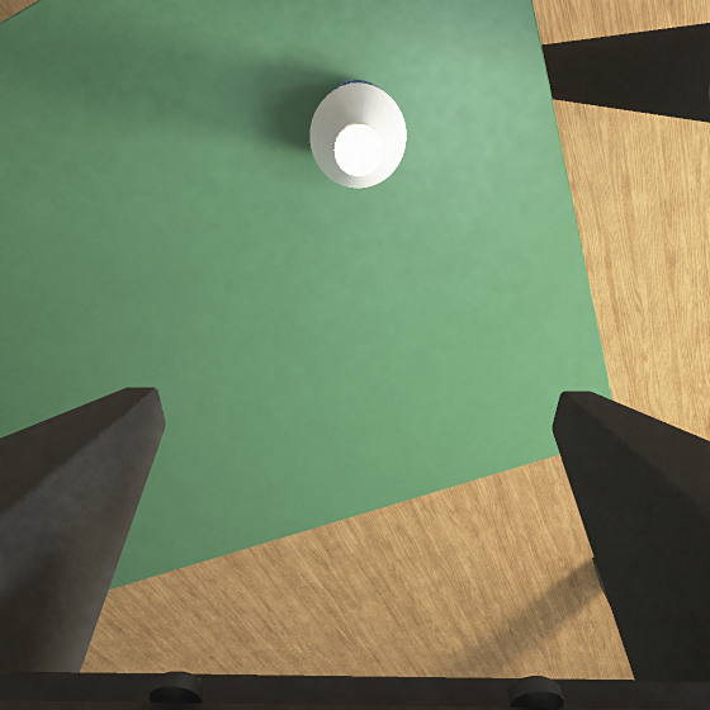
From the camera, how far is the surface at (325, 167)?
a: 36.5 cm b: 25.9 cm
a
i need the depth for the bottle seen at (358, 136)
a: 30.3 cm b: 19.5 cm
a
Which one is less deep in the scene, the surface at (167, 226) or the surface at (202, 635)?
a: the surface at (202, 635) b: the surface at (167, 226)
b
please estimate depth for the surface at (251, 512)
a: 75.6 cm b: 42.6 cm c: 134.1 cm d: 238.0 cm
a
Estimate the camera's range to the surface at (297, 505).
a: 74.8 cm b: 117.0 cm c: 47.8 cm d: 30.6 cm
a
